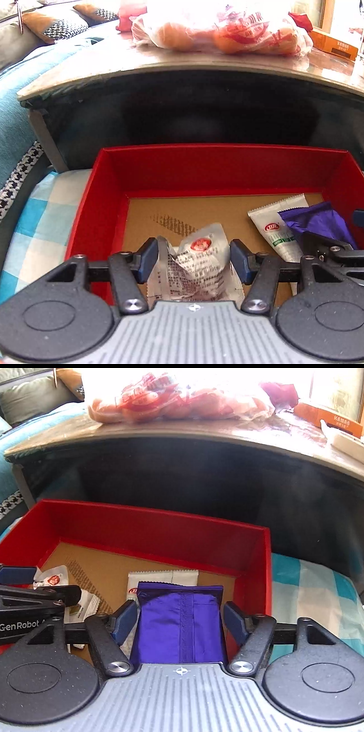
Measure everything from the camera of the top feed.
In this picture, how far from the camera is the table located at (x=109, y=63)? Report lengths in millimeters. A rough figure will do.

184 millimeters

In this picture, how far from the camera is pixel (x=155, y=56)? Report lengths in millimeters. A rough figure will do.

184 millimeters

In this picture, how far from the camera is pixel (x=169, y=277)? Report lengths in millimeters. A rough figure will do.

131 millimeters

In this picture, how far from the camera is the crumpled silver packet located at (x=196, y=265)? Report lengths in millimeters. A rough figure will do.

130 millimeters

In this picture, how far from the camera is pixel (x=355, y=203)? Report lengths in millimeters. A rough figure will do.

171 millimeters

